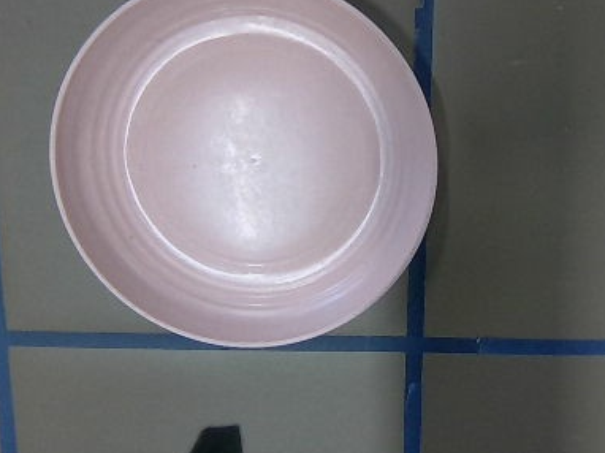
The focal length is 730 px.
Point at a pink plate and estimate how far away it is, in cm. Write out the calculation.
Location: (244, 144)
Edge pixels: (51, 158), (436, 158)
Size in the image = 436 - 51 = 385 px
Physical size: about 20.4 cm
Depth = focal length * physical size / size in the image = 730 * 20.4 / 385 = 38.7 cm
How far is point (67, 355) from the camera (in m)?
0.436
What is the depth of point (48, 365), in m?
0.437
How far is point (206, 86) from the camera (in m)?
0.402
